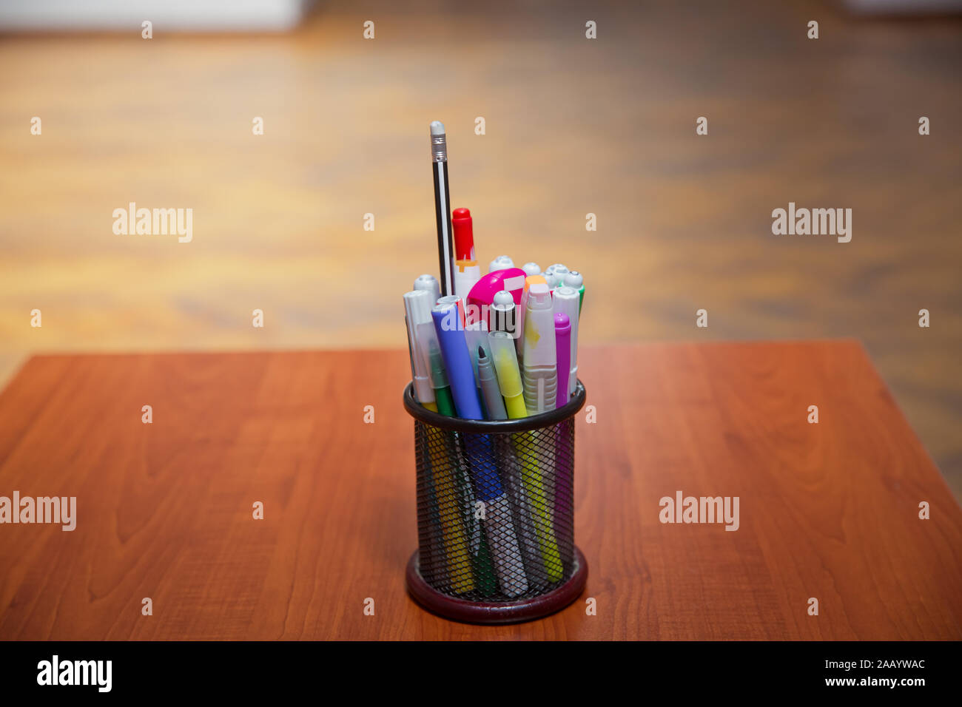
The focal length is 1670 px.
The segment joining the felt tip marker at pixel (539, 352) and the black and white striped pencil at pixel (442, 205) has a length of 8.6 cm.
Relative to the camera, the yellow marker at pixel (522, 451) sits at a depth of 81.0 cm.
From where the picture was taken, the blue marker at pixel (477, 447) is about 80.7 cm away.
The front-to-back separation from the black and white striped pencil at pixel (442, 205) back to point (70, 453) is 21.4 cm.
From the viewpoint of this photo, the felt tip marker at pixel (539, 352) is 78.5 cm away.
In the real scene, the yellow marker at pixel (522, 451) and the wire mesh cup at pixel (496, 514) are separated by 3.3 cm, point to point.
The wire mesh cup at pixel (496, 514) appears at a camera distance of 81.4 cm.
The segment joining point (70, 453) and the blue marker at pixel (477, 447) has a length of 32.5 cm.
